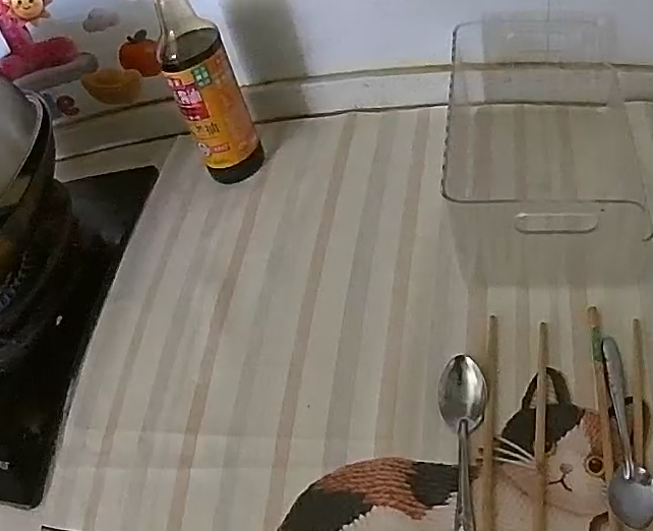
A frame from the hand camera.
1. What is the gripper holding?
Nothing visible
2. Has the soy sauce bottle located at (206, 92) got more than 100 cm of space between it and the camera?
nope
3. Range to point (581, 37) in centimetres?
The camera is 60.2 cm from point (581, 37).
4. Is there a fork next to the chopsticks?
No, only spoons are next to them.
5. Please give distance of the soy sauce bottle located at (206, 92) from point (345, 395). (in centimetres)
33.7 cm or so.
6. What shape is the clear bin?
Rectangular with rounded corners
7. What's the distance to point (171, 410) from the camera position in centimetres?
Around 53.4 cm.
